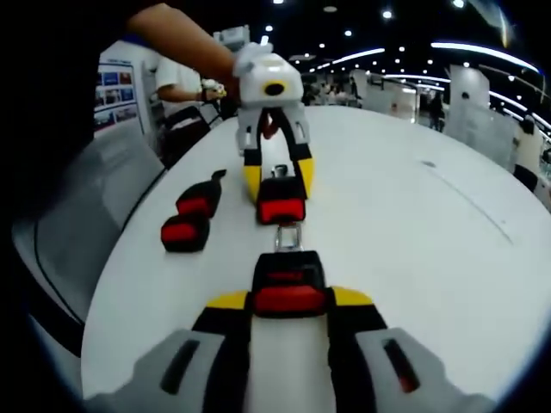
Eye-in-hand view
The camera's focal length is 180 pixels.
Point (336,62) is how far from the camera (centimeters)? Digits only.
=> 422.9
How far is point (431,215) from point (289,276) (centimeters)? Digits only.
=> 20.3
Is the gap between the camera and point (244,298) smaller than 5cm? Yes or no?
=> no
